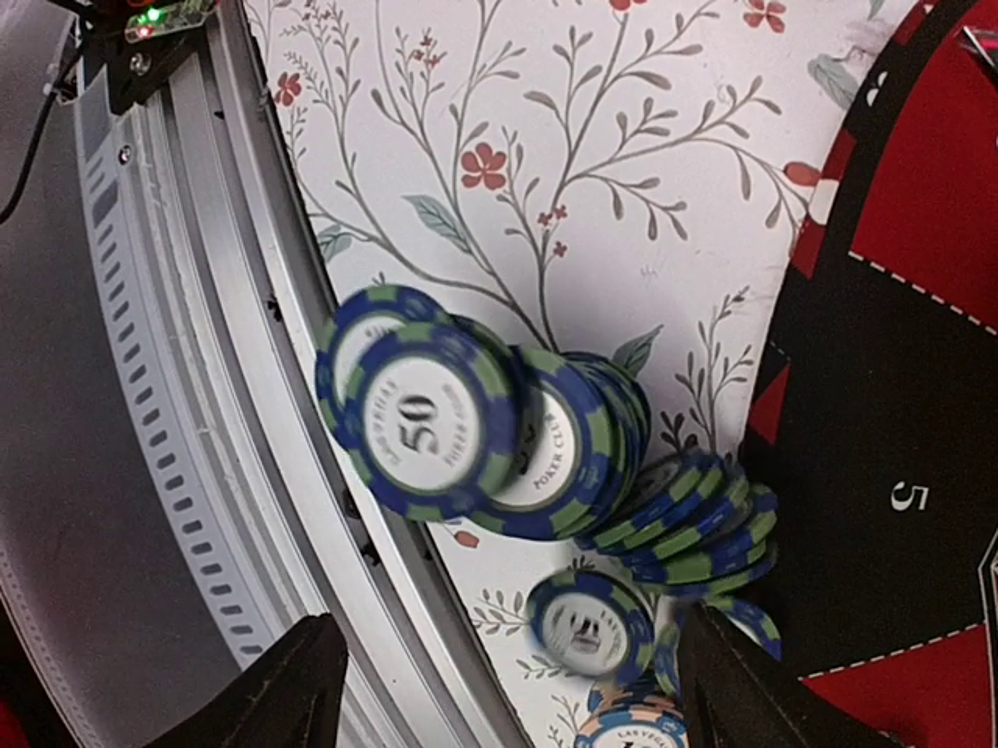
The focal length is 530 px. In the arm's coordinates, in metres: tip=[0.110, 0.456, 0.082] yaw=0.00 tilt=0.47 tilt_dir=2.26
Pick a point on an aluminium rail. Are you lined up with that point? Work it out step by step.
Aluminium rail: pixel (187, 390)
Going straight down, the gripper lands at: (574, 522)
Offset right in the picture ≈ -0.164 m
Offset up in the picture ≈ 0.038 m
Picture right, in the arm's axes = (cos(yaw), sin(yaw)) = (cos(0.00), sin(0.00)) = (1.000, 0.000)
Picture up, in the arm's axes = (-sin(yaw), cos(yaw)) = (0.000, 1.000)
Move = offset right × picture right + offset up × picture up = -0.164 × (1.000, 0.000) + 0.038 × (0.000, 1.000) = (-0.164, 0.038) m
Target = tip + move = (0.110, 0.456) + (-0.164, 0.038) = (-0.054, 0.494) m
Length of the move = √((-0.164)² + 0.038²) = 0.168 m
Lined up (within 0.02 m)? 0.168 ≥ 0.02, so no
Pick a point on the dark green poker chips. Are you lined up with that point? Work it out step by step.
Dark green poker chips: pixel (421, 418)
Going straight down, the gripper lands at: (574, 522)
Offset right in the picture ≈ -0.018 m
Offset up in the picture ≈ 0.043 m
Picture right, in the arm's axes = (cos(yaw), sin(yaw)) = (cos(0.00), sin(0.00)) = (1.000, 0.000)
Picture up, in the arm's axes = (-sin(yaw), cos(yaw)) = (0.000, 1.000)
Move = offset right × picture right + offset up × picture up = -0.018 × (1.000, 0.000) + 0.043 × (0.000, 1.000) = (-0.018, 0.043) m
Target = tip + move = (0.110, 0.456) + (-0.018, 0.043) = (0.092, 0.499) m
Length of the move = √((-0.018)² + 0.043²) = 0.047 m
Lined up (within 0.02 m)? 0.047 ≥ 0.02, so no
